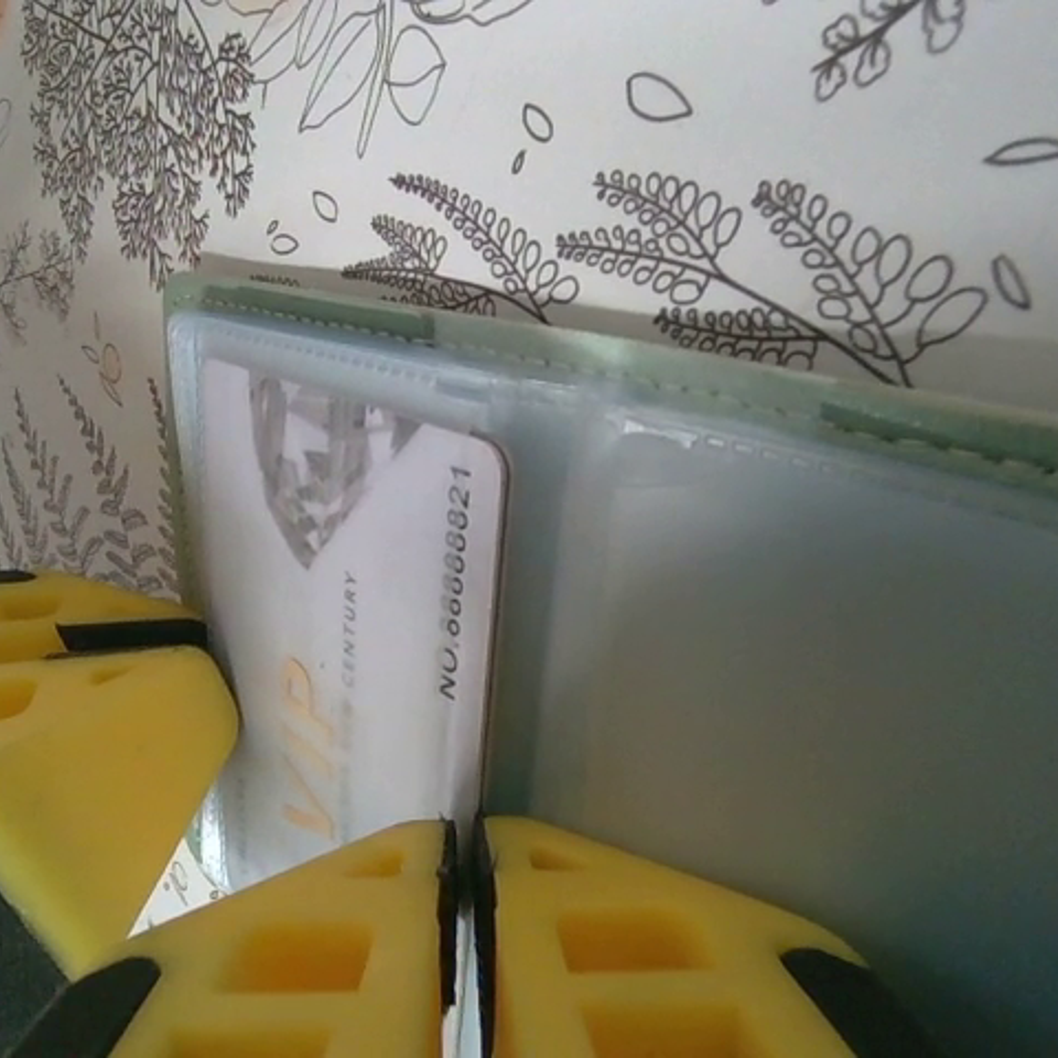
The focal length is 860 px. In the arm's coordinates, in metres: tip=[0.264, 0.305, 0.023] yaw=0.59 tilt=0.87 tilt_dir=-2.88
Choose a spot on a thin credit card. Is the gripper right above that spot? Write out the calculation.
Thin credit card: at (351, 519)
Spot straight below the gripper: (525, 824)
Gap right in the image ~ -0.018 m
Gap up in the image ~ 0.035 m
Image right, in the arm's axes = (cos(yaw), sin(yaw)) = (cos(0.59), sin(0.59)) = (0.831, 0.556)
Image up, in the arm's axes = (-sin(yaw), cos(yaw)) = (-0.556, 0.831)
Move = gap right * image right + gap up * image up = -0.018 * (0.831, 0.556) + 0.035 * (-0.556, 0.831) = (-0.034, 0.019) m
New position = tip + move = (0.264, 0.305) + (-0.034, 0.019) = (0.230, 0.324) m
Distance to move = sqrt((-0.034)**2 + 0.019**2) = 0.039 m
Lined up (within 0.02 m)? 0.039 >= 0.02, so no
